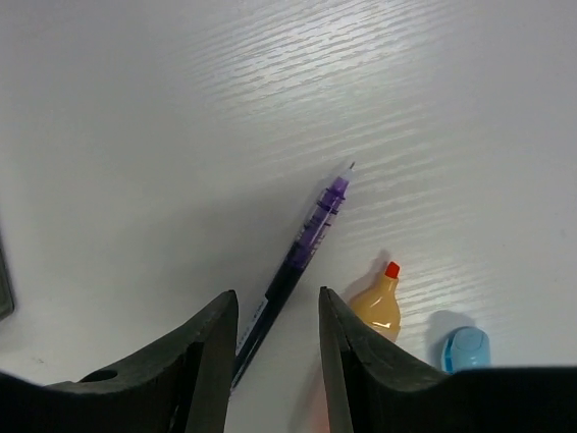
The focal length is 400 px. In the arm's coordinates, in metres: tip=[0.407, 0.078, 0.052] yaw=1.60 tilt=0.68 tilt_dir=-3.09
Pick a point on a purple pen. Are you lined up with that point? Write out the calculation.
Purple pen: at (317, 223)
Where the gripper would land if lowered straight down: (280, 282)
Gap right in the image: about 0.016 m
Gap up in the image: about 0.025 m
Image right, in the arm's axes = (cos(yaw), sin(yaw)) = (cos(1.60), sin(1.60)) = (-0.029, 1.000)
Image up, in the arm's axes = (-sin(yaw), cos(yaw)) = (-1.000, -0.029)
Move = gap right * image right + gap up * image up = 0.016 * (-0.029, 1.000) + 0.025 * (-1.000, -0.029) = (-0.025, 0.015) m
Goal = tip + move = (0.407, 0.078) + (-0.025, 0.015) = (0.382, 0.093) m
Length of the move = sqrt((-0.025)^2 + 0.015^2) = 0.029 m
Lined up (within 0.02 m)? 0.029 >= 0.02, so no
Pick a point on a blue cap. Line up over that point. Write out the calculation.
Blue cap: at (467, 350)
Where the gripper would land if lowered straight down: (280, 282)
Gap right in the image: about 0.077 m
Gap up in the image: about -0.028 m
Image right, in the arm's axes = (cos(yaw), sin(yaw)) = (cos(1.60), sin(1.60)) = (-0.029, 1.000)
Image up, in the arm's axes = (-sin(yaw), cos(yaw)) = (-1.000, -0.029)
Move = gap right * image right + gap up * image up = 0.077 * (-0.029, 1.000) + (-0.028) * (-1.000, -0.029) = (0.026, 0.078) m
Goal = tip + move = (0.407, 0.078) + (0.026, 0.078) = (0.433, 0.156) m
Length of the move = sqrt(0.026^2 + 0.078^2) = 0.082 m
Lined up before moving (within 0.02 m)? 0.082 >= 0.02, so no
